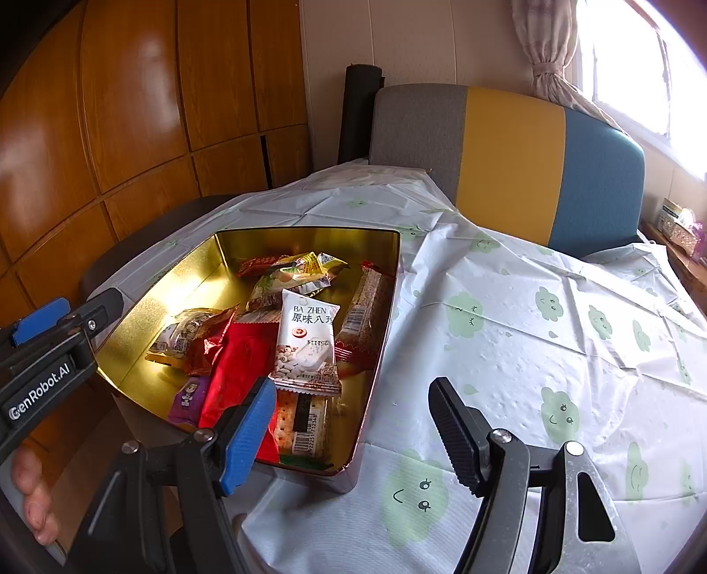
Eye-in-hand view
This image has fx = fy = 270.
range to pixel column 492, row 415	7.2 inches.
deeper object, pixel column 406, row 512 vs pixel column 336, row 443	Pixel column 336, row 443.
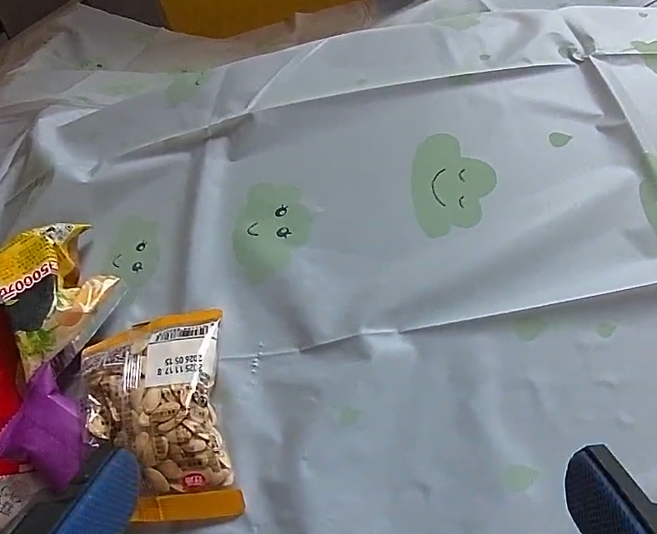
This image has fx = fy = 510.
range to pixel column 37, row 31	28.0 inches.
deeper object, pixel column 233, row 105 vs pixel column 632, row 529	Pixel column 233, row 105.
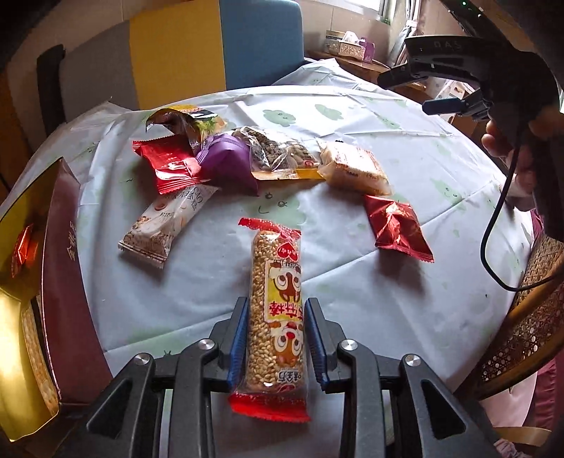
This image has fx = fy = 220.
range to pixel column 216, row 345	3.0 inches.
deeper object, pixel column 253, row 71 vs pixel column 355, row 357	Pixel column 253, row 71.
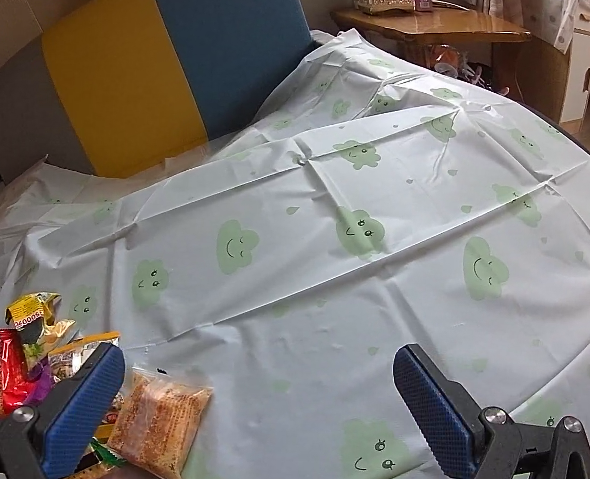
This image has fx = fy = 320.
range to pixel column 254, row 431	7.7 inches.
deeper object, pixel column 299, row 410 vs pixel column 357, row 288	Pixel column 357, row 288.
